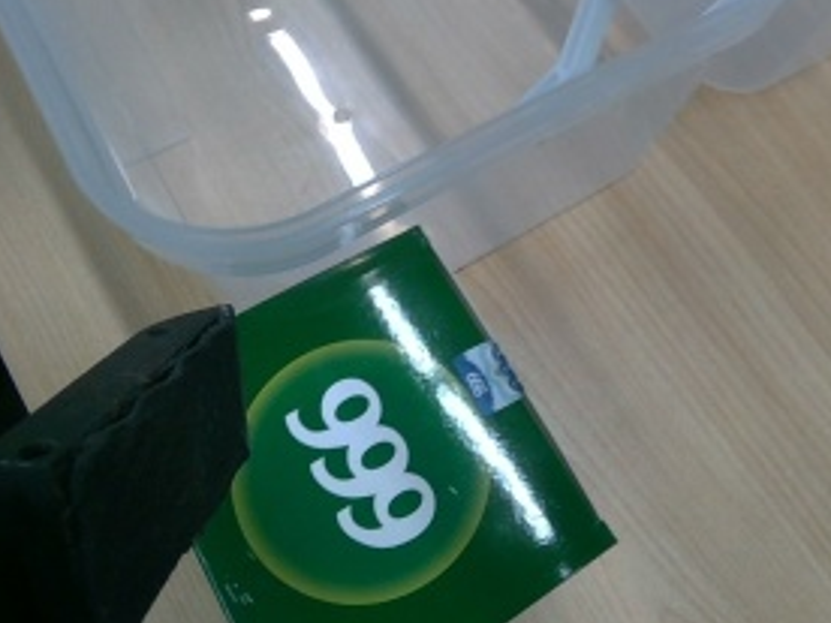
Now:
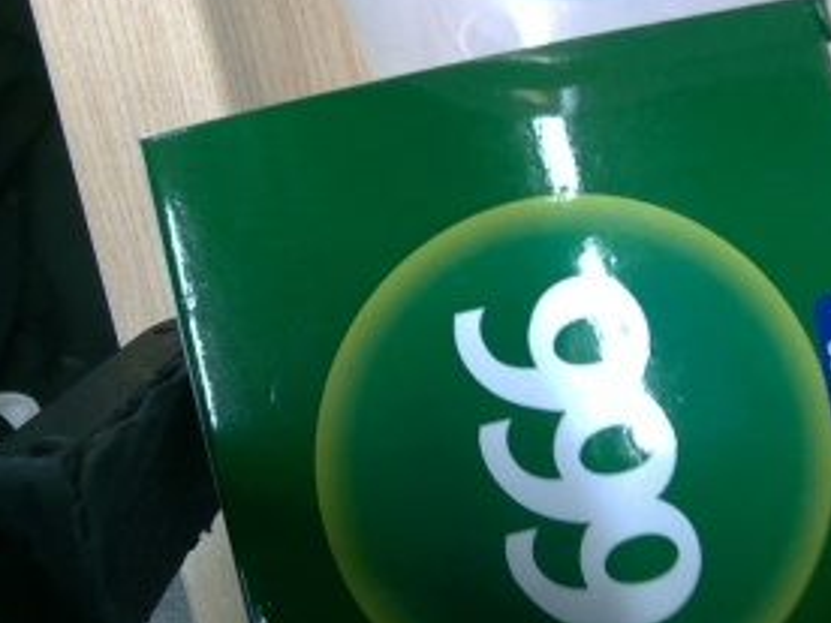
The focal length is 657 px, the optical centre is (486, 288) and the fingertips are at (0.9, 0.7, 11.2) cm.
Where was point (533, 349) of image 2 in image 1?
[326, 420]
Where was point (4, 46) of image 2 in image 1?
out of view
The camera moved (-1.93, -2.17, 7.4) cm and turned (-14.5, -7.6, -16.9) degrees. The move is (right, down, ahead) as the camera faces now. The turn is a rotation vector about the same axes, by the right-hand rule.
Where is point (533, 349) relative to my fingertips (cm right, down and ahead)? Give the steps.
In image 1: (326, 420)
Lens distortion: small
With the camera's turn undone = (326, 420) rotated by (14.5, 7.6, 16.9) degrees = (410, 215)
Parallax in y = 215 - 349 = -134 px
Pixels from centre = 215 - 288 = -73 px
Depth = (focal length × move down - pixels from centre × move ahead) / parallax = (657 × (-2.17) - (-73) × 7.4) / (-134) = (-1425.69 - (-540.2)) / (-134) = -885.49 / (-134) = 6.6 cm
Right of the camera = (x - centre x) × depth / focal length = (533 - 486) × 6.6 / 657 = 0.5 cm
Down from the camera = (y - centre y) × depth / focal length = (349 - 288) × 6.6 / 657 = 0.6 cm
Offset = (right, down, depth) - fingertips = (0.5, 0.6, 6.6) - (0.9, 0.7, 11.2) = (-0.4, -0.1, -4.6) cm
Between the fingers? maybe
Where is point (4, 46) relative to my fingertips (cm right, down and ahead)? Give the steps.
In image 1: out of view, so can't triangulate
Estimated depth ≈ 18.8 cm
Right of the camera ≈ -14.0 cm
Down from the camera ≈ -7.0 cm
Offset = (right, down, depth) - fingertips = (-14.0, -7.0, 18.8) - (0.9, 0.7, 11.2) = (-14.9, -7.7, 7.6) cm
Between the fingers? no
